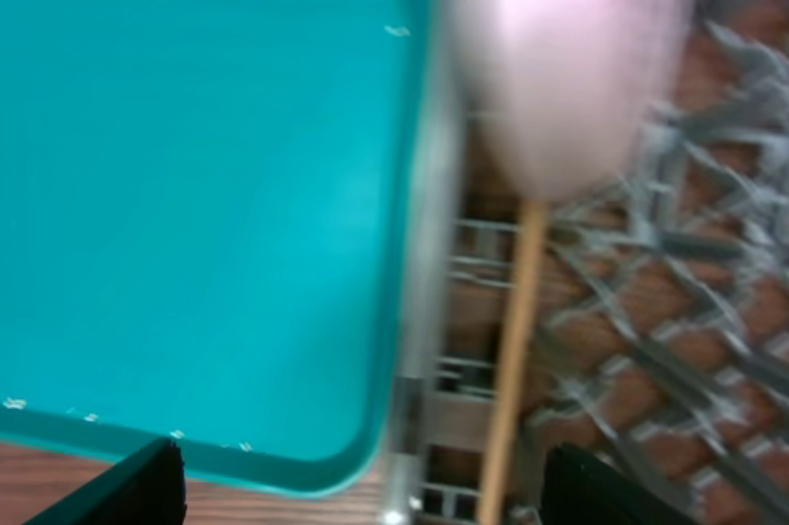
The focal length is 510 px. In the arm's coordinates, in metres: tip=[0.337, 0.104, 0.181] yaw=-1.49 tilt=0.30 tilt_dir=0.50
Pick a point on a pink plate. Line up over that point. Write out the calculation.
Pink plate: at (554, 79)
Spot straight below the gripper: (404, 293)
Error right in the picture ≈ 0.036 m
Error up in the picture ≈ 0.074 m
Picture right, in the arm's axes = (cos(yaw), sin(yaw)) = (cos(-1.49), sin(-1.49)) = (0.081, -0.997)
Picture up, in the arm's axes = (-sin(yaw), cos(yaw)) = (0.997, 0.081)
Move = error right × picture right + error up × picture up = 0.036 × (0.081, -0.997) + 0.074 × (0.997, 0.081) = (0.077, -0.030) m
New position = tip + move = (0.337, 0.104) + (0.077, -0.030) = (0.414, 0.074) m
Distance to move = √(0.077² + (-0.030)²) = 0.083 m
Lined up to begin with (within 0.02 m)? 0.083 ≥ 0.02, so no
